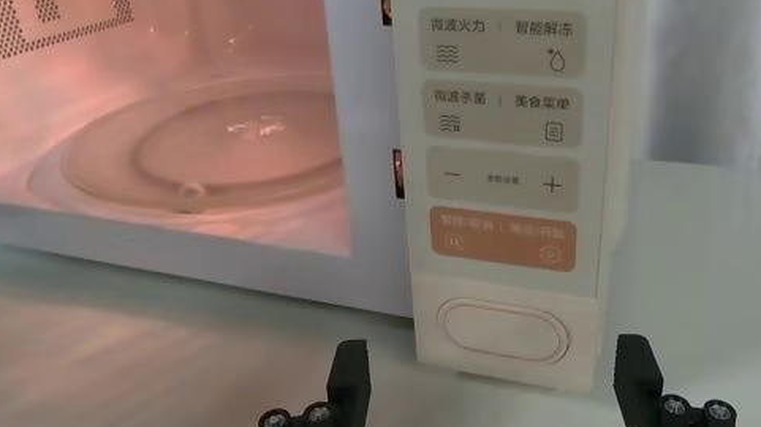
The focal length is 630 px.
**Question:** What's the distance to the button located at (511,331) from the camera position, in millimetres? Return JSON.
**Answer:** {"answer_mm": 265}

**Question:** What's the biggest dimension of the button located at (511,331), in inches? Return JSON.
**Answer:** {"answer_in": 2.2}

